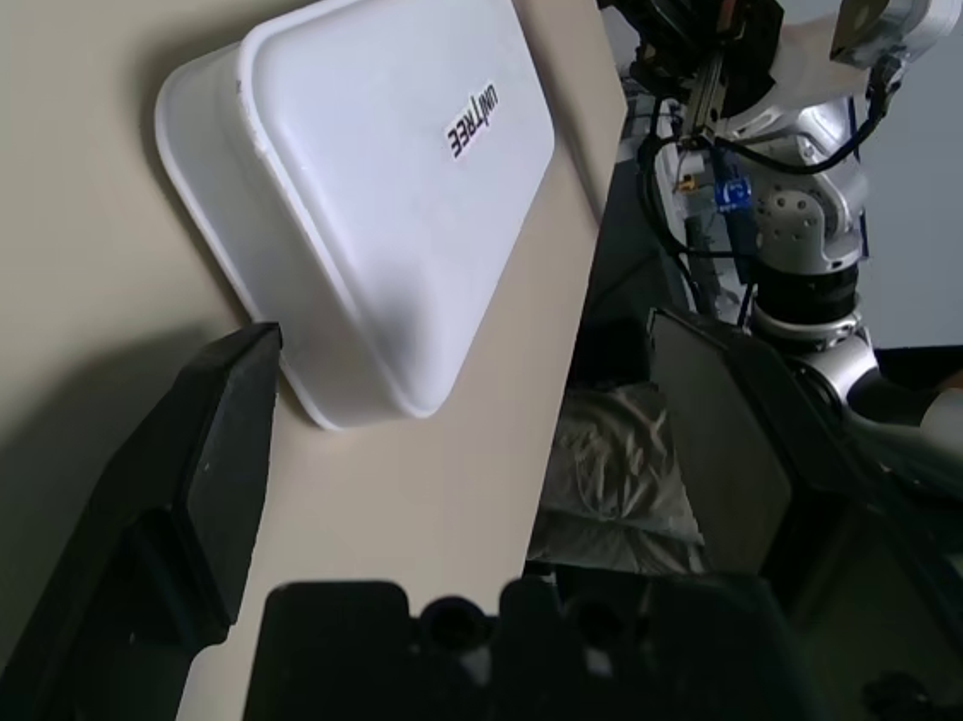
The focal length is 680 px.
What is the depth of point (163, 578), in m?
0.080
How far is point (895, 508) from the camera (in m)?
0.072
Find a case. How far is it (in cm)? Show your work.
Position in the image: (366, 192)
Edge pixels: (308, 5), (452, 386)
Size in pixels = sqrt((452 - 308)**2 + (386 - 5)**2) = 407 px
Real size ~ 9.6 cm
Depth = focal length * real size / size in pixels = 680 * 9.6 / 407 = 16.0 cm
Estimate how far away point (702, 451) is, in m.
0.105
